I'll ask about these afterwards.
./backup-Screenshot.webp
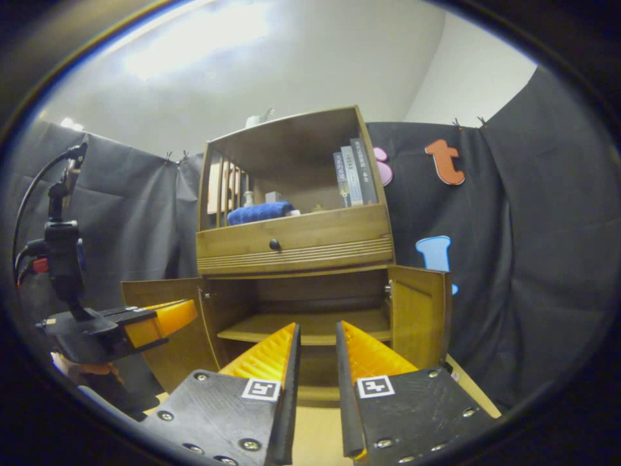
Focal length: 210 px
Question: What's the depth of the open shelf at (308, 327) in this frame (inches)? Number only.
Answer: 23.4

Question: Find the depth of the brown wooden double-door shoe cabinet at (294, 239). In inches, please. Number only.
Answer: 19.2

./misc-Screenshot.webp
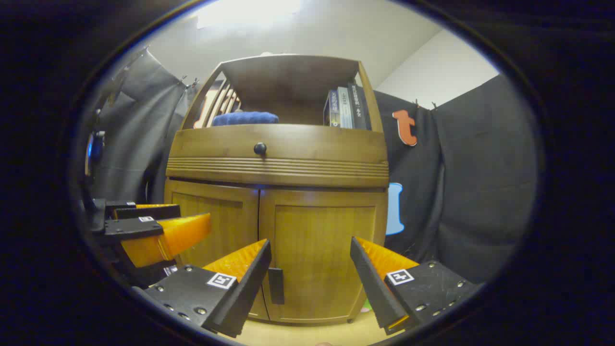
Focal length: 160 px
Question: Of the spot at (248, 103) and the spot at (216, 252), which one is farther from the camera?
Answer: spot at (248, 103)

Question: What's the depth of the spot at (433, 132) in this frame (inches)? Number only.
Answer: 31.2

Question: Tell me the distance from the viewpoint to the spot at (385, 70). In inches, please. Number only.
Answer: 81.5

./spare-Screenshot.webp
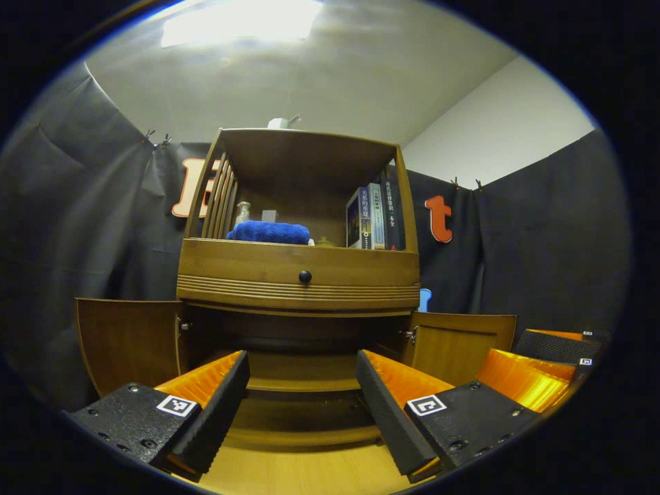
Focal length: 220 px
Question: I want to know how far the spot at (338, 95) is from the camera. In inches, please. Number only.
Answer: 51.7

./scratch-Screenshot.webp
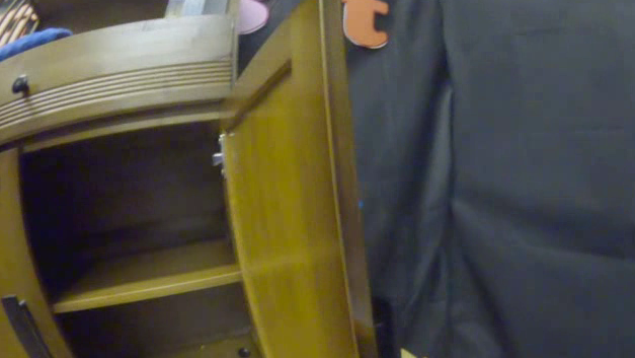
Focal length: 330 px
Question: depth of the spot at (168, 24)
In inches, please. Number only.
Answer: 13.4

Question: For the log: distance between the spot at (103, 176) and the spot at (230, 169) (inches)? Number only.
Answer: 16.7

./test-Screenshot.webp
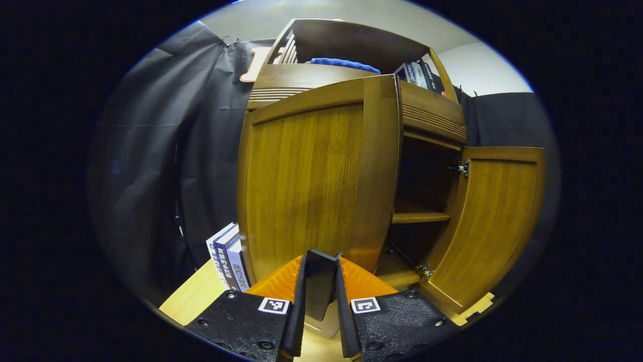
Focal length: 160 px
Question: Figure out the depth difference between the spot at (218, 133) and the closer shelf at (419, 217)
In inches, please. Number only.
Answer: 8.5

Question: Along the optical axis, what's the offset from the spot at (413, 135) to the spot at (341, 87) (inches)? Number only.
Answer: -5.7

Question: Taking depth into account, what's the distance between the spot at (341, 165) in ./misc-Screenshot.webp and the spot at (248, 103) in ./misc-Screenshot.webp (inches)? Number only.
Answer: 29.6

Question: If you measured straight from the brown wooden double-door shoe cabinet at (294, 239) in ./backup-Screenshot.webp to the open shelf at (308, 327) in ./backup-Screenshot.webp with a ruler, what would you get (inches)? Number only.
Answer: 13.4

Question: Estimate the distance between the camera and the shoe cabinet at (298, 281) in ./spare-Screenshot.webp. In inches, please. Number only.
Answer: 16.6

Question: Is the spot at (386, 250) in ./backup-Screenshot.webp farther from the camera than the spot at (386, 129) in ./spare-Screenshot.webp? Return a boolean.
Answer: false

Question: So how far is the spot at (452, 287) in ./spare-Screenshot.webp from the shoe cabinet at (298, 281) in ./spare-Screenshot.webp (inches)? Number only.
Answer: 32.9

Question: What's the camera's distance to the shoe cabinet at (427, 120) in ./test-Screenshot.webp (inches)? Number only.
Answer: 10.8

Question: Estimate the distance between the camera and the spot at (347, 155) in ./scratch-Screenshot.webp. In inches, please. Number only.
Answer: 4.6

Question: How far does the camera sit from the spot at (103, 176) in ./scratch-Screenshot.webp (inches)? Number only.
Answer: 22.2

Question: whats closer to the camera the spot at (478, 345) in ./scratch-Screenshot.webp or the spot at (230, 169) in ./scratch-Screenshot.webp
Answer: spot at (230, 169) in ./scratch-Screenshot.webp

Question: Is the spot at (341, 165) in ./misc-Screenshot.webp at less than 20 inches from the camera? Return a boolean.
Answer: true

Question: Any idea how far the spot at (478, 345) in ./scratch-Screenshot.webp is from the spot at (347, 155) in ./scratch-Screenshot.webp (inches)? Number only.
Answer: 43.8

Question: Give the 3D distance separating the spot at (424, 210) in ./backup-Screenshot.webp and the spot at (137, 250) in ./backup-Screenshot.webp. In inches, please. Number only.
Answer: 49.2

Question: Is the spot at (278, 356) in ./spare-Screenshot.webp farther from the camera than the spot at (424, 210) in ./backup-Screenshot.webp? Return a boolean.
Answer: false

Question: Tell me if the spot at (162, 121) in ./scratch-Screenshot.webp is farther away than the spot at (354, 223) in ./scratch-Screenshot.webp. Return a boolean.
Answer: true

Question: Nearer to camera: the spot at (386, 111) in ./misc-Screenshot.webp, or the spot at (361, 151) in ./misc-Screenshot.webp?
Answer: spot at (361, 151) in ./misc-Screenshot.webp

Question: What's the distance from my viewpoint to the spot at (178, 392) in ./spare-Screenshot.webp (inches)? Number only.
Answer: 2.5

